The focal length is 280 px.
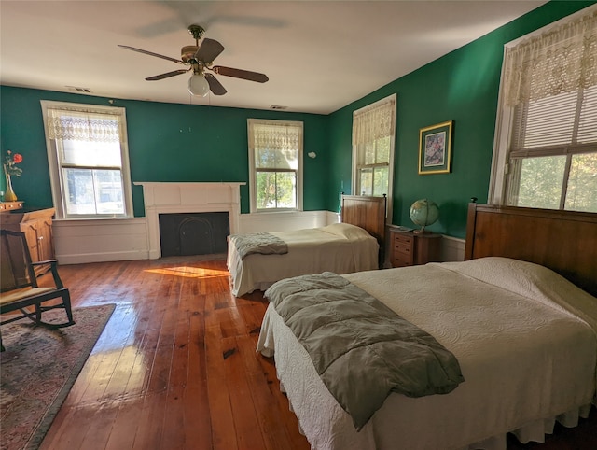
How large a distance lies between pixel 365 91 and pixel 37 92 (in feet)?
15.7

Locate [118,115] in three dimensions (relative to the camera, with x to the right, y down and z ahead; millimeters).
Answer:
(-2879, -1748, 4496)

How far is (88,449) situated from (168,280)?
8.43 ft

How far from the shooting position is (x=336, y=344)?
1.24 m

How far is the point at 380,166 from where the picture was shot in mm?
4203

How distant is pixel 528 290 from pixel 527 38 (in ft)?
6.47

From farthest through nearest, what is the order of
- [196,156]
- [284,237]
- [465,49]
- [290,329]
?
[196,156] → [284,237] → [465,49] → [290,329]

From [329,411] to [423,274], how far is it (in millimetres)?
1461

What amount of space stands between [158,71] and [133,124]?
1591 mm

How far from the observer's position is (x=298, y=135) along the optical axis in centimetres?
547

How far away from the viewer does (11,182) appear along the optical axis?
13.7 feet

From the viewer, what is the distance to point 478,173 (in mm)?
2715

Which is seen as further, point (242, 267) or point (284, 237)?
point (284, 237)

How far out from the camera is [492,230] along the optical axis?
243cm

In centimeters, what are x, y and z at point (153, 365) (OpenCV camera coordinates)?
(-107, 103, 208)

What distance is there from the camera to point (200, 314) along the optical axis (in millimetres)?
2881

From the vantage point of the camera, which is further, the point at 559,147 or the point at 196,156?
the point at 196,156

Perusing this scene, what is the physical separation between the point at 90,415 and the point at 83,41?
3.12 meters

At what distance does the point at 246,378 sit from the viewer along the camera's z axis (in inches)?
76.5

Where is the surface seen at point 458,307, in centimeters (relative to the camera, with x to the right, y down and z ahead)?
(93, 48, 164)

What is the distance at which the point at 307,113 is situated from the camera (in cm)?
550

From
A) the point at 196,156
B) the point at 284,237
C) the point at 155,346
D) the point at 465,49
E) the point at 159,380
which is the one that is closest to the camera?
the point at 159,380

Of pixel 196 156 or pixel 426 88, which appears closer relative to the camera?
pixel 426 88
